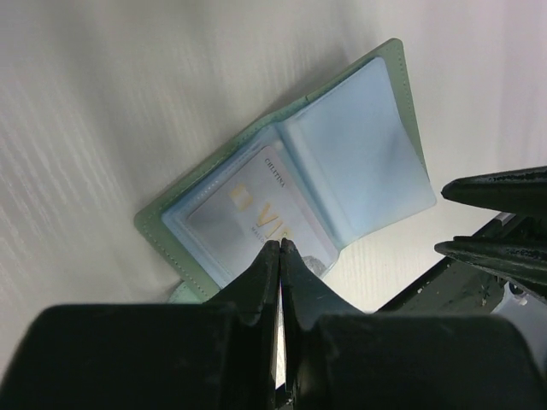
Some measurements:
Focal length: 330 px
Next: depth of the point at [531, 36] minus depth of the point at [376, 293].
[A] 5.1 cm
[B] 1.8 cm
[C] 3.0 cm
Answer:
[A] 5.1 cm
the depth at the point at [297, 288]?
[A] 4.4 cm
[B] 9.0 cm
[C] 2.2 cm
Answer:
[B] 9.0 cm
How far does the camera sit from the point at [93, 80]?
[A] 21.4 cm
[B] 65.4 cm
[C] 37.4 cm
[D] 12.2 cm
Answer:
[D] 12.2 cm
Going by depth from the camera, is the point at [438, 289] the nearer one relative to the point at [186, 237]?
[A] Yes
[B] No
Answer:
[B] No
How far back from the lens is the point at [8, 214]?
[A] 25.3 cm
[B] 7.9 cm
[C] 17.2 cm
[D] 11.7 cm
Answer:
[D] 11.7 cm
